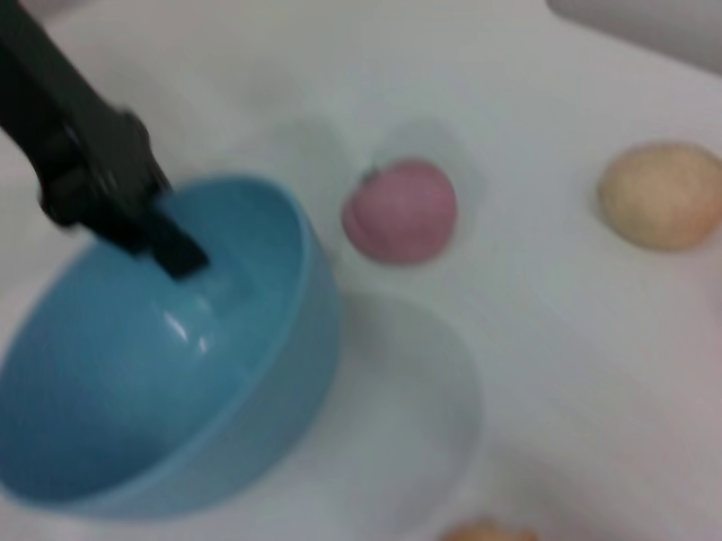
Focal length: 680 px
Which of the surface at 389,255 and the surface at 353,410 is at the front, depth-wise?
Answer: surface at 353,410
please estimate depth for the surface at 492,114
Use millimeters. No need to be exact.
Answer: 445
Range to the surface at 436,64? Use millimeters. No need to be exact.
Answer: 490
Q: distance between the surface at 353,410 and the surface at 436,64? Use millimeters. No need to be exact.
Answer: 275
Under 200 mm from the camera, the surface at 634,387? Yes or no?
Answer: no
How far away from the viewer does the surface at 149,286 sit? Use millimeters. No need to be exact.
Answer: 358
